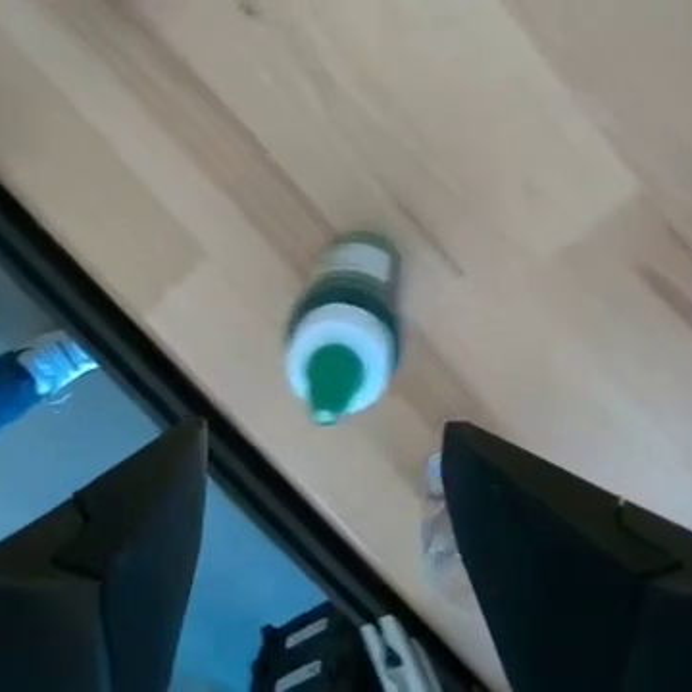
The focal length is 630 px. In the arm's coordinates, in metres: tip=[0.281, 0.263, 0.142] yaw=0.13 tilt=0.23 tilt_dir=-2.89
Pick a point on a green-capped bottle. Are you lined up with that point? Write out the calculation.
Green-capped bottle: at (341, 362)
Where the gripper would land: (365, 324)
Gap right in the image ~ -0.005 m
Gap up in the image ~ -0.007 m
Image right, in the arm's axes = (cos(yaw), sin(yaw)) = (cos(0.13), sin(0.13)) = (0.992, 0.130)
Image up, in the arm's axes = (-sin(yaw), cos(yaw)) = (-0.130, 0.992)
Move = gap right * image right + gap up * image up = -0.005 * (0.992, 0.130) + (-0.007) * (-0.130, 0.992) = (-0.004, -0.008) m
Target = tip + move = (0.281, 0.263) + (-0.004, -0.008) = (0.277, 0.255) m
Distance to move = sqrt((-0.004)**2 + (-0.008)**2) = 0.009 m
Lined up (within 0.02 m)? 0.009 < 0.02, so yes
